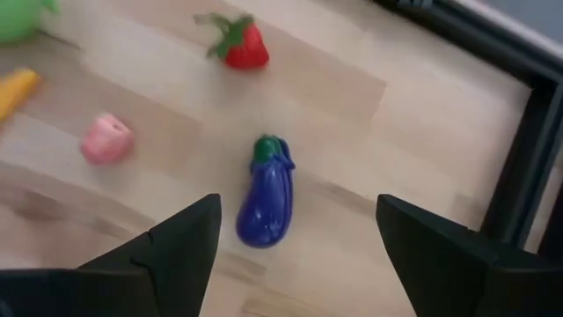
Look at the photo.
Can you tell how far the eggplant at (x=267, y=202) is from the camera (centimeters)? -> Estimated at 17.9 cm.
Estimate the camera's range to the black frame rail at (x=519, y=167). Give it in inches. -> 8.5 in from the camera.
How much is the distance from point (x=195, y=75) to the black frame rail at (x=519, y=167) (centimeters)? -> About 25.1 cm.
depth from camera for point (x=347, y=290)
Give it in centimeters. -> 20.3 cm.
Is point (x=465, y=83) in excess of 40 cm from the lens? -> No.
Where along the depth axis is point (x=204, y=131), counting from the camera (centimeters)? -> About 19.7 cm.
